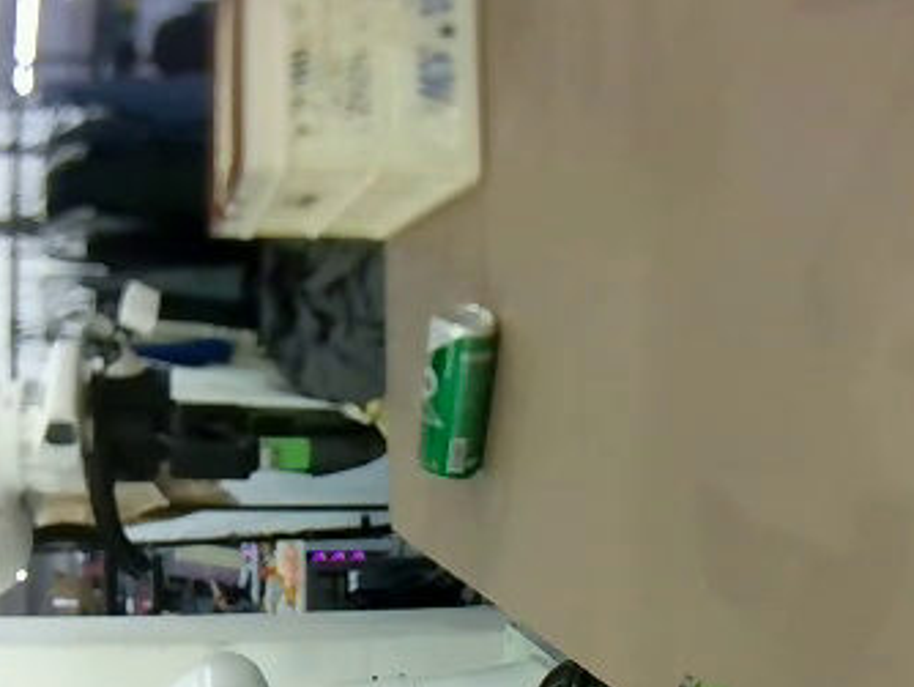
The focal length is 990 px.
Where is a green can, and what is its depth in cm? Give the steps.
Position in the image: (461, 335)
Opposite edges: (449, 478), (466, 306)
Size in pixels = √((466 − 449)² + (478 − 306)²) = 173 px
Real size ≈ 14.2 cm
Depth = focal length × real size ÷ size in pixels = 990 × 14.2 ÷ 173 = 81.3 cm
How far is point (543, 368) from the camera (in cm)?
67.6
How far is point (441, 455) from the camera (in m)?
0.81
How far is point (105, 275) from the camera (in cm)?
205.2
